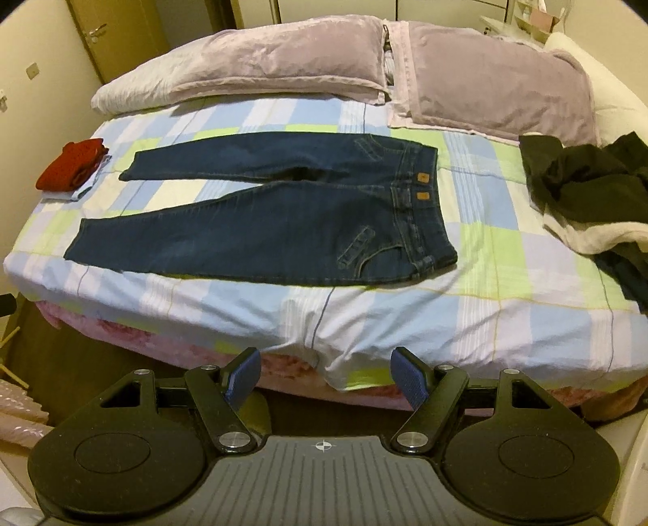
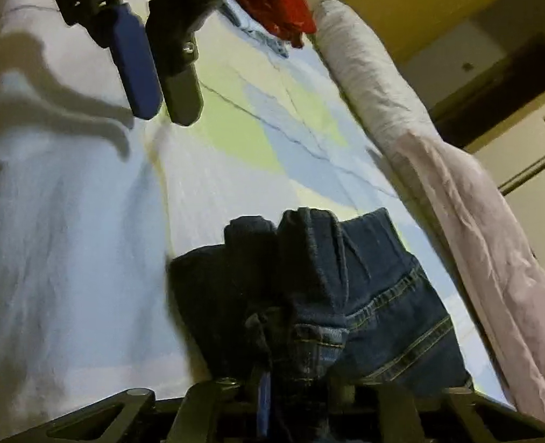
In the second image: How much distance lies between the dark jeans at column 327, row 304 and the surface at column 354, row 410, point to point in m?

It comes to 0.043 m.

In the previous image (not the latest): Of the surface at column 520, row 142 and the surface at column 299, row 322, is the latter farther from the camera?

No.

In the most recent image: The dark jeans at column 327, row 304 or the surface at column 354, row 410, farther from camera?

The farther one is the dark jeans at column 327, row 304.

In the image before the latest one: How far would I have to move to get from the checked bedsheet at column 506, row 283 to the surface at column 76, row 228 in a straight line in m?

It comes to 1.034 m.

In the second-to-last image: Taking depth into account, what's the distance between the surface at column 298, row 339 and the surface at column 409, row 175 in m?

Straight line: 0.425 m.

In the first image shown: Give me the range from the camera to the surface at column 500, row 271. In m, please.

Estimated at 0.465 m.

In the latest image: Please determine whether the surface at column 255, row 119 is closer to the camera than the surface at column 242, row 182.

No.

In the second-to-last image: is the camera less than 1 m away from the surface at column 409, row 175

Yes.

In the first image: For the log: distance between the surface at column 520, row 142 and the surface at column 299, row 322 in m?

Somewhere around 0.784 m.

